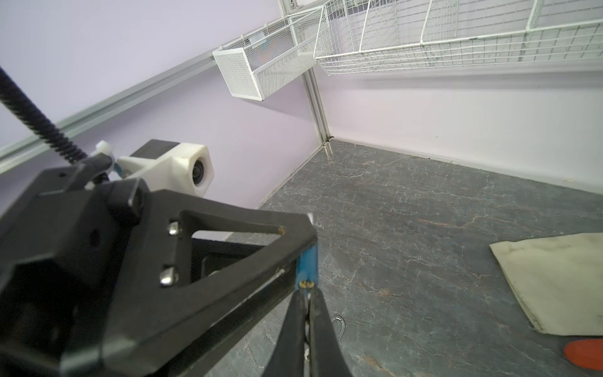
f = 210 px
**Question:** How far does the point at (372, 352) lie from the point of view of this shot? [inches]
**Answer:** Approximately 12.8 in.

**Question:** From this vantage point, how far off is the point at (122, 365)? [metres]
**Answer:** 0.061 m or so.

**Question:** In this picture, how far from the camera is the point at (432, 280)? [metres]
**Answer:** Estimated at 0.369 m.

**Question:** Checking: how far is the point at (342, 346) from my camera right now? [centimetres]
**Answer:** Roughly 34.3 cm.

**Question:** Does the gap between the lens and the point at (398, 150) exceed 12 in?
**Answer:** Yes

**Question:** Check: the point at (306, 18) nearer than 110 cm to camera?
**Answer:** Yes

